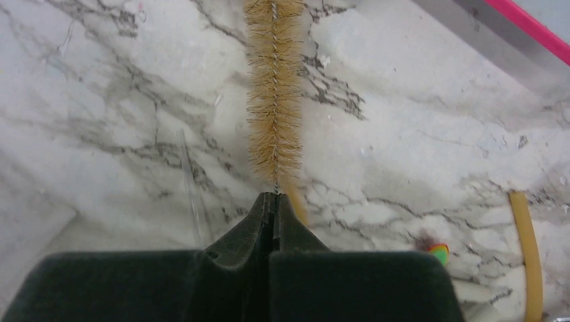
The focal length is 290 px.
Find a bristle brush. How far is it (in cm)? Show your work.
Pixel: (271, 15)
Opposite edges: (249, 112), (300, 111)
Size in pixels = √((300 - 249)² + (112 - 111)²) = 51 px
True size ≈ 2.6 cm
Distance from the camera = focal length × true size / size in pixels = 290 × 2.6 / 51 = 14.8 cm
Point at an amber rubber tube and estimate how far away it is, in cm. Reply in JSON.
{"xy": [519, 204], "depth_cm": 17.9}
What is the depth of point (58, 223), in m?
0.147
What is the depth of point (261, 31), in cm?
14.6
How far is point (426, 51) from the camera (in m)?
0.159
